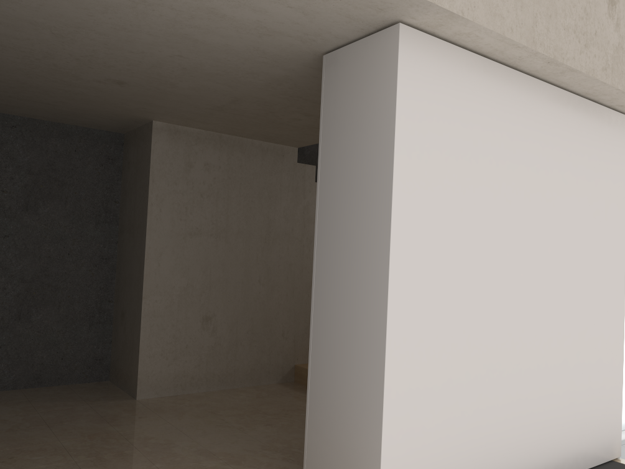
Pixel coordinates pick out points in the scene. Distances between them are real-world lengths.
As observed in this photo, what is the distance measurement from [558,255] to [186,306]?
3.25 m

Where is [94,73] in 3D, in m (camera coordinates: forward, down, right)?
(3.70, -1.08, -1.46)

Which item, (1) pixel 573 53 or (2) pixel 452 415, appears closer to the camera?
(2) pixel 452 415

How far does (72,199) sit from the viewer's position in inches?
209

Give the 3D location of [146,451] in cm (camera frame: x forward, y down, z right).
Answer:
(365, 144, -110)

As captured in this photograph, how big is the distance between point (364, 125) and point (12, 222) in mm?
3748

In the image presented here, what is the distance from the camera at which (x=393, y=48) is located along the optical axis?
2.66 meters

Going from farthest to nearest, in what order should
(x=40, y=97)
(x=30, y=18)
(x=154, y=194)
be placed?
(x=154, y=194)
(x=40, y=97)
(x=30, y=18)

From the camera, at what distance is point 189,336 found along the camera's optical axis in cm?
518

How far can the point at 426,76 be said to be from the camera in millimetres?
2750

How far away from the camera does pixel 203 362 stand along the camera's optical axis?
17.3 feet

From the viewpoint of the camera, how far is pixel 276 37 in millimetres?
2934

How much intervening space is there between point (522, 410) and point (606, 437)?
1.08 metres

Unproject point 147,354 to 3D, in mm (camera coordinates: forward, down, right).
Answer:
(4937, 1078, -1482)

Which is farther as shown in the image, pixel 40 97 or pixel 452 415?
pixel 40 97

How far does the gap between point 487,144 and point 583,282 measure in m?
1.32

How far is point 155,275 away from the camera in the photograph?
4984 millimetres

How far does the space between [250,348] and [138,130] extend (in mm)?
2403

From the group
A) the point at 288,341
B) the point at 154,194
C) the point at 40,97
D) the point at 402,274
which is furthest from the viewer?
the point at 288,341

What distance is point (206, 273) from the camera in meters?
5.28

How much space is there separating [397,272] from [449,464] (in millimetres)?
1072

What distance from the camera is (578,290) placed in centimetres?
361

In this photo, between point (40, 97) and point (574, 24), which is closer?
point (574, 24)
